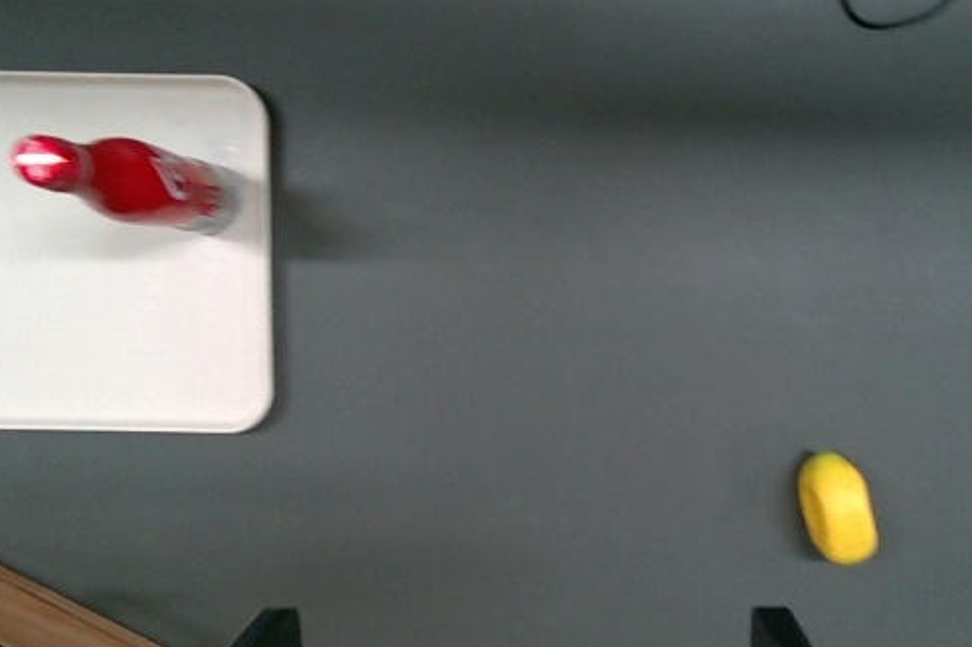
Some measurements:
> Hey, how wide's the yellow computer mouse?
about 0.050 meters
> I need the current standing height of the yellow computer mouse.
about 0.056 meters
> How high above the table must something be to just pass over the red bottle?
about 0.182 meters
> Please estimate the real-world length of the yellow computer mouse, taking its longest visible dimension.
about 0.084 meters
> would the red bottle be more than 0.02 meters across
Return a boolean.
true
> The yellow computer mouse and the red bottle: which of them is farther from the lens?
the yellow computer mouse
